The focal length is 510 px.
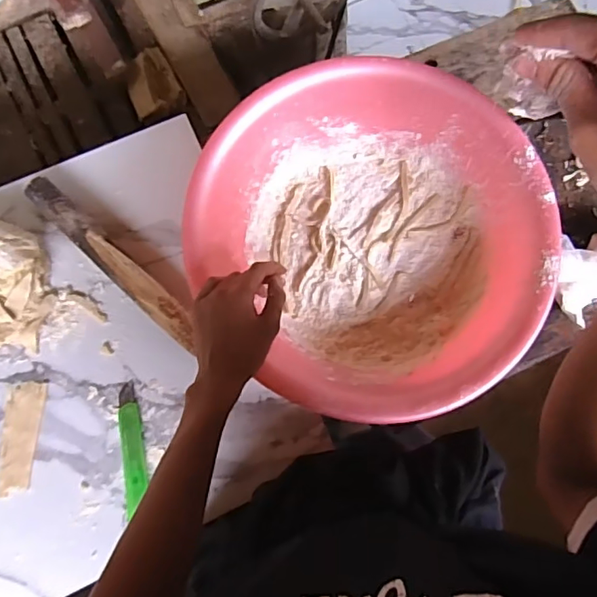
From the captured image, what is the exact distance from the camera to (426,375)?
58.2cm

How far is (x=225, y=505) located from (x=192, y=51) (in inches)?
31.39

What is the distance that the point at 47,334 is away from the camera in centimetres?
66.5

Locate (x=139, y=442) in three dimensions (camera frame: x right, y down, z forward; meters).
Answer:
(-0.179, 0.162, 0.635)

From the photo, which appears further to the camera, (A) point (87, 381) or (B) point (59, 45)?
(B) point (59, 45)

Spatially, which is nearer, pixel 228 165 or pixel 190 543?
pixel 190 543

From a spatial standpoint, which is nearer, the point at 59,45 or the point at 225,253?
the point at 225,253

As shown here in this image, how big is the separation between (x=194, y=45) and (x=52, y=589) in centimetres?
86.6

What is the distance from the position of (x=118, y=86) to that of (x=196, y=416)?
34.84 inches

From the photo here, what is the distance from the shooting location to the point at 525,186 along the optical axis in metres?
0.566

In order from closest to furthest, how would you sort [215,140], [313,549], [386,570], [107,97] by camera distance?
1. [386,570]
2. [313,549]
3. [215,140]
4. [107,97]

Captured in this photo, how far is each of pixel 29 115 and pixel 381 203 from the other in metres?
0.863

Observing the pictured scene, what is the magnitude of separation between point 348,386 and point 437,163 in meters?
0.322

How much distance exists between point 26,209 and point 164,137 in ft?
0.641

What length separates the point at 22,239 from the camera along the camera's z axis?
0.646 m

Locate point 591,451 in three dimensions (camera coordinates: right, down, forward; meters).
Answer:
(0.191, 0.098, 0.325)

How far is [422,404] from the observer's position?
54.0cm

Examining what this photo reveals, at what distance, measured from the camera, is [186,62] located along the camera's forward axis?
38.67 inches

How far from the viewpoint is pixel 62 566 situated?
2.040 feet

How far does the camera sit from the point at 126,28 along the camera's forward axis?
3.861ft

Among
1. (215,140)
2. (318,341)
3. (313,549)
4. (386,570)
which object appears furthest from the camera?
(318,341)

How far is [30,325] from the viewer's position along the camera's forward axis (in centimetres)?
66.0

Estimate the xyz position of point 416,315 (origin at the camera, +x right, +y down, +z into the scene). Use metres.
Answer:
(0.155, 0.019, 0.657)
